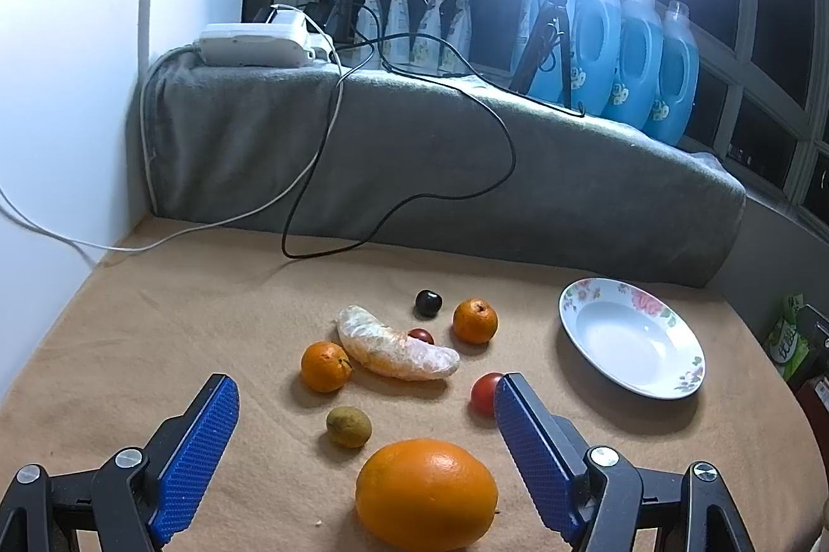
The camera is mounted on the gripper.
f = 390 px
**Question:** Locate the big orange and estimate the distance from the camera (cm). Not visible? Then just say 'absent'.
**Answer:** <425, 494>, 16 centimeters

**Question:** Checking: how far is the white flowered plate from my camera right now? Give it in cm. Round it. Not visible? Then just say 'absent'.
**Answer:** ~34 centimeters

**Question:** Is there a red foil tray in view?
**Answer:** No

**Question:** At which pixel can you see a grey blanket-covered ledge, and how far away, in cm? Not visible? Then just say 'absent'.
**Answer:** <437, 158>, 40 centimeters

